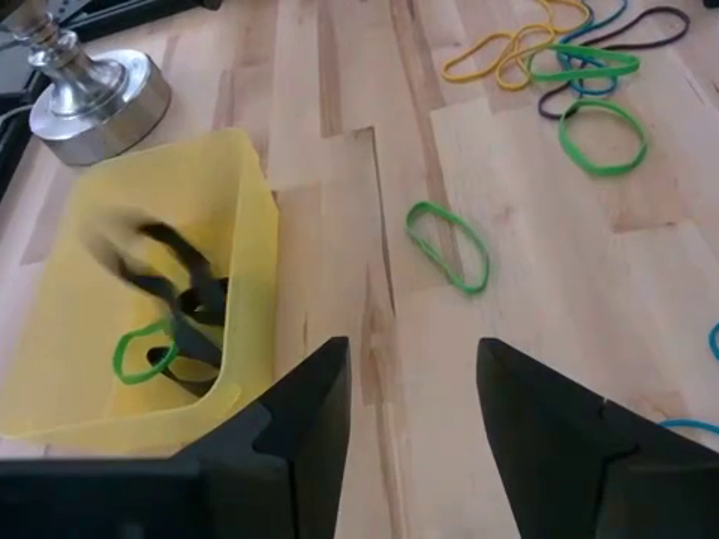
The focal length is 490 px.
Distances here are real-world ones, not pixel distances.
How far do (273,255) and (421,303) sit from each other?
10.5 cm

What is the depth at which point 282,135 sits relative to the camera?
0.40 m

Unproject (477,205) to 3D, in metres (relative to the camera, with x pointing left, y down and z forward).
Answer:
(-0.076, -0.041, 0.311)

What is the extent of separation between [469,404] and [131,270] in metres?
0.24

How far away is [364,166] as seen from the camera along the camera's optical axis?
0.35m

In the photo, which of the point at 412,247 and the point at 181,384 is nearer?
the point at 181,384

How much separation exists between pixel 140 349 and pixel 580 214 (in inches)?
11.44

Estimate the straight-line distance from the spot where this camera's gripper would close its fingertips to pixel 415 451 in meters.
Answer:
0.15

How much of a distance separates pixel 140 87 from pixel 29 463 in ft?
1.58

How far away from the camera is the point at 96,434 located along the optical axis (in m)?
0.23

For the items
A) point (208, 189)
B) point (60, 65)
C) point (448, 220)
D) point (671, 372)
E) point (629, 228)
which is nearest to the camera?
point (671, 372)

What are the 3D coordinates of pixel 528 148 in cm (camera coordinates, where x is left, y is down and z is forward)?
(-11.4, -8.1, 32.4)

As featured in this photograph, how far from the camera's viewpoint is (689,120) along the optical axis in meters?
0.30

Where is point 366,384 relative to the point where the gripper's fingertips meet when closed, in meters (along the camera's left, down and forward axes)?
(0.009, 0.043, 0.157)

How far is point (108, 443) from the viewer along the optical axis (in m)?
0.24

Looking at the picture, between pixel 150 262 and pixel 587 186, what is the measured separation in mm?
304

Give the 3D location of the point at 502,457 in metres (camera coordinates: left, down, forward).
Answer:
(-0.027, 0.035, 0.090)

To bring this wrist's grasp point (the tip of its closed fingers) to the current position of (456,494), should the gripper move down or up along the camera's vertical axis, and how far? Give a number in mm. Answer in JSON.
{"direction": "down", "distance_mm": 86}

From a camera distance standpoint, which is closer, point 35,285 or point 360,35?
point 35,285

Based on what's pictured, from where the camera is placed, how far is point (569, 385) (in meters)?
0.08

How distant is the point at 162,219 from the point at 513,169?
255 millimetres

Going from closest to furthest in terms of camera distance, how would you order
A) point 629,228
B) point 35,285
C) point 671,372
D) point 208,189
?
1. point 671,372
2. point 629,228
3. point 208,189
4. point 35,285

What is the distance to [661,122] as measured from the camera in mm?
306

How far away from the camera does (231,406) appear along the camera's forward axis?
0.760 feet

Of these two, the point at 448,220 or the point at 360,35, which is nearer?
the point at 448,220

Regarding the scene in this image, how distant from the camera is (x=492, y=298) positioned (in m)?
0.27

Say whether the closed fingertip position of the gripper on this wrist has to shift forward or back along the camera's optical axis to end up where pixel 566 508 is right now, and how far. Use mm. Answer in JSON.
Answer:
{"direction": "back", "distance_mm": 43}
